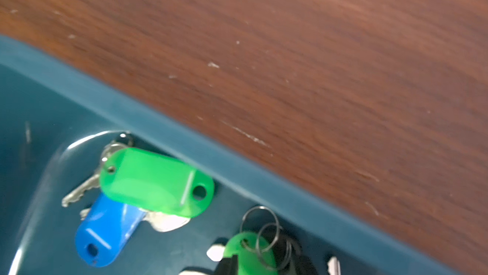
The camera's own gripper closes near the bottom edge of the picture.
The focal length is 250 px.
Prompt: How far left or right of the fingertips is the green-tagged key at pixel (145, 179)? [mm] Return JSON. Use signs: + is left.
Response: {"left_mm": 48}

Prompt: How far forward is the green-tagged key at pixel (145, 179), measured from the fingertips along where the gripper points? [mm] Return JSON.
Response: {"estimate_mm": 27}

